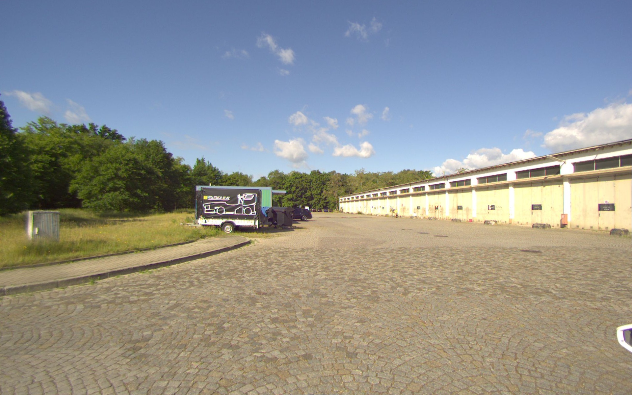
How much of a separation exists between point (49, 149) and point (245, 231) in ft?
199

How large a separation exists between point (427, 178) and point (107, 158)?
44.6 m

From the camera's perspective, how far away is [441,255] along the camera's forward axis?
32.0ft

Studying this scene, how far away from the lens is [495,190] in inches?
1299

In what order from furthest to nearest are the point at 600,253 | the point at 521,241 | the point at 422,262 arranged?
the point at 521,241, the point at 600,253, the point at 422,262

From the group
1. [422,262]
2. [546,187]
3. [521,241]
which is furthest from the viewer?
[546,187]

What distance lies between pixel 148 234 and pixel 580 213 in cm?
2798

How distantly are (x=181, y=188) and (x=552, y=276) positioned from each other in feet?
247

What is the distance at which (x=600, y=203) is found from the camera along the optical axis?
2222 centimetres

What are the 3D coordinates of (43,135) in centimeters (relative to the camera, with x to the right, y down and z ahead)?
(-5388, -1214, 6347)

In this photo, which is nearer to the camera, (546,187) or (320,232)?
(320,232)

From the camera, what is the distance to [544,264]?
8384mm

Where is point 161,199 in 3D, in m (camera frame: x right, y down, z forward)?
(-28.14, 0.02, 58.19)

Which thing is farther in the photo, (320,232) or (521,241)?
(320,232)

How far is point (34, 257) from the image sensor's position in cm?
776

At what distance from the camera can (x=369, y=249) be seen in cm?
1133

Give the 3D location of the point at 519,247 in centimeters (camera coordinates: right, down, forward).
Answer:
(764, 174, 1228)

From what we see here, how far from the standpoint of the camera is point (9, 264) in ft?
23.9

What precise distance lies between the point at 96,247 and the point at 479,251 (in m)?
11.6

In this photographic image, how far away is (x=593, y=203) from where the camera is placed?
22.7 m

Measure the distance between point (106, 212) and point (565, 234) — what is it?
4251 centimetres

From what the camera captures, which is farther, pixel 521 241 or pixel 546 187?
pixel 546 187

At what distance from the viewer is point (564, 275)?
701 cm
